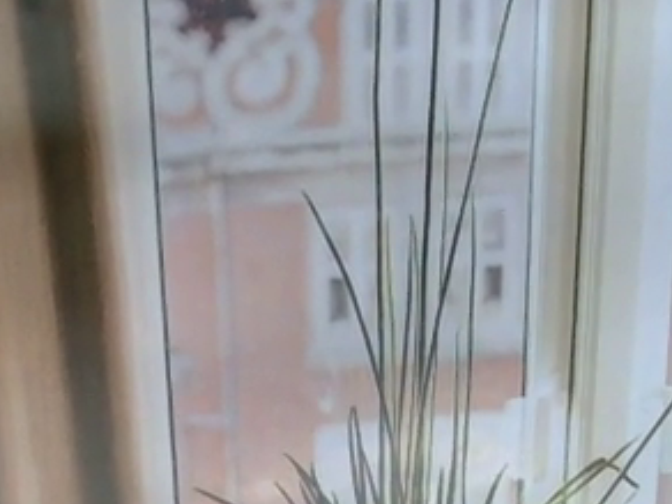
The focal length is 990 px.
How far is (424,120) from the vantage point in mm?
266

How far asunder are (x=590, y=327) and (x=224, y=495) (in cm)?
11.1

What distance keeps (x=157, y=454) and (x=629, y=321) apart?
0.445 ft

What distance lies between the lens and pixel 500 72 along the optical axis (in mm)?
269

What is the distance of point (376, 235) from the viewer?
0.27 meters

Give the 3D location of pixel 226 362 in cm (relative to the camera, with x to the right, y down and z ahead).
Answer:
(-2.9, 2.9, 26.1)

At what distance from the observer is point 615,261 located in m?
0.29

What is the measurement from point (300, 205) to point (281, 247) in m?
0.01

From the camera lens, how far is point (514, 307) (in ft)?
0.92

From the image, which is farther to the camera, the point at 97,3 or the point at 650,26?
the point at 650,26

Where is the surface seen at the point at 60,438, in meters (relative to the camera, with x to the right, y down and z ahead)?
(-0.073, 0.049, 0.252)

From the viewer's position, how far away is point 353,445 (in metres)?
0.27

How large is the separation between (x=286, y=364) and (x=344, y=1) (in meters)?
0.09

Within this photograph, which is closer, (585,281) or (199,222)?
(199,222)

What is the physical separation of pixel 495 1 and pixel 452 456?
4.76 inches

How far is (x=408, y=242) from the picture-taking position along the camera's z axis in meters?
0.27

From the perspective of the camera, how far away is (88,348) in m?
0.25

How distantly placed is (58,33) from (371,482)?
5.73 inches

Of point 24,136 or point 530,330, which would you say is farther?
point 530,330

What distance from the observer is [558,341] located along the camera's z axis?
285 millimetres

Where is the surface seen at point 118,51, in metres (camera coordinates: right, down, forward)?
(-0.053, -0.049, 0.242)
